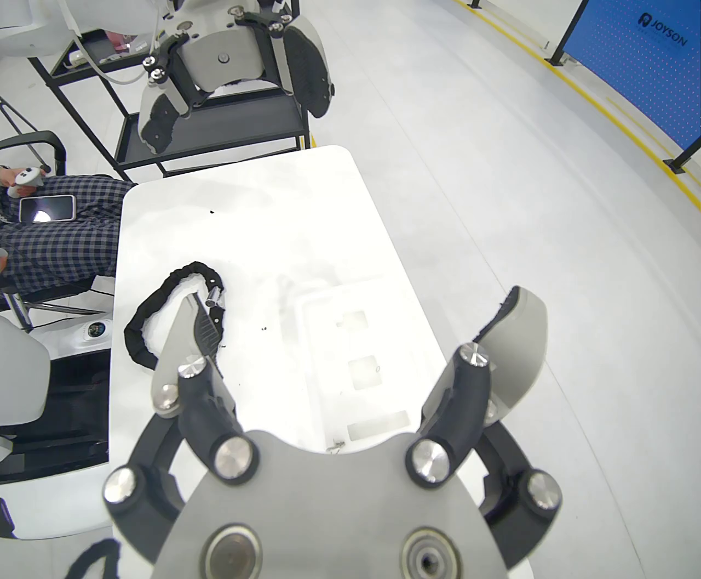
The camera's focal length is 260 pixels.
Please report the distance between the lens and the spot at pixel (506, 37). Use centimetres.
Approx. 240.2 cm.

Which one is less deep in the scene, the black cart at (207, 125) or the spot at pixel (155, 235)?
The spot at pixel (155, 235).

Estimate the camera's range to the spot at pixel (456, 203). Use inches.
Approx. 54.3 in.

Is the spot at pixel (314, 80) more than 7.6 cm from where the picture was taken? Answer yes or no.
Yes.

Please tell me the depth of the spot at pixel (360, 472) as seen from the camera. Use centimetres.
Approx. 5.7 cm.

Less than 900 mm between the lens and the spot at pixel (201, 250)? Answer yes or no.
Yes.

